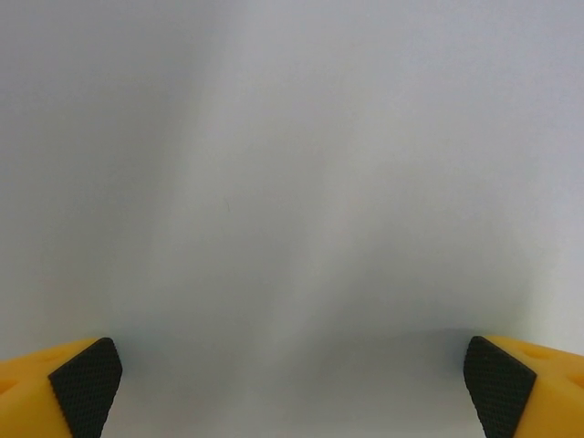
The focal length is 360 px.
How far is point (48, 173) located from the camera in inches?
3.37

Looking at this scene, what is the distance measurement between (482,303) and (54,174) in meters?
0.111

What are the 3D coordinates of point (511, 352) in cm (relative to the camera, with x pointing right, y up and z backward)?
(4.9, -2.9, -7.7)

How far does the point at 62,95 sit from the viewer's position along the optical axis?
3.23 inches

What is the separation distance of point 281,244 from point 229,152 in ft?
0.083

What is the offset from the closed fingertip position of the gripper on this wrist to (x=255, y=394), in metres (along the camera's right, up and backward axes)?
(-0.009, -0.012, -0.003)

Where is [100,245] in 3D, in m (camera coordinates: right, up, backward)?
(-0.046, -0.006, -0.089)

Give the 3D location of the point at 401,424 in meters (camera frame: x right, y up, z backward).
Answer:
(0.032, -0.056, -0.098)

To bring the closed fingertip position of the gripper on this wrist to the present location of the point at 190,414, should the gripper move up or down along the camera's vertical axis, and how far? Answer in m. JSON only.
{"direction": "down", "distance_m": 0.018}

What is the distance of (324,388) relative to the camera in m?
0.096

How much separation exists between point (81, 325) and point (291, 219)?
62 millimetres

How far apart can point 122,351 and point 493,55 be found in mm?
116

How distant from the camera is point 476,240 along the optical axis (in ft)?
0.288

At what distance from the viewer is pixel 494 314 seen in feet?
0.300

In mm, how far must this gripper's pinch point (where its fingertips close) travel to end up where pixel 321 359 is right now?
9

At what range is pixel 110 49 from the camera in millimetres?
80

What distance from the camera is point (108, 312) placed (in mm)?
92

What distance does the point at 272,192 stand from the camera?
8.6 centimetres

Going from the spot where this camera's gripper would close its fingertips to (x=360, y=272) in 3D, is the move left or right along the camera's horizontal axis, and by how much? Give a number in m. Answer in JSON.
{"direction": "right", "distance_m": 0.018}

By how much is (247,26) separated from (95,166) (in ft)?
0.158

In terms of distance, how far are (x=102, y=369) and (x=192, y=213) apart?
0.143ft

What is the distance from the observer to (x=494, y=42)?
7.9 cm
